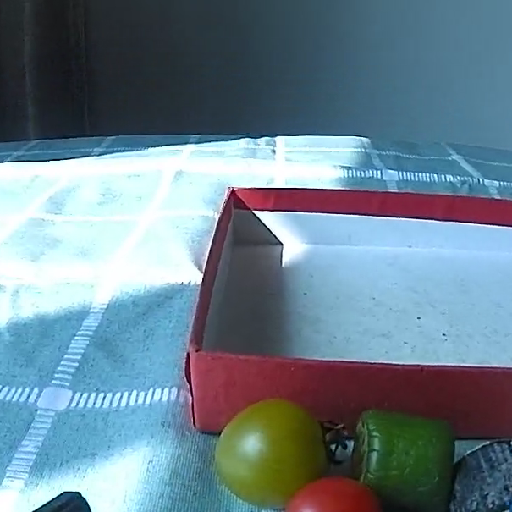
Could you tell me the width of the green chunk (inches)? 1.2
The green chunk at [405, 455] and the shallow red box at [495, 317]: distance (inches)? 5.9
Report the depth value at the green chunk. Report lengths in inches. 7.3
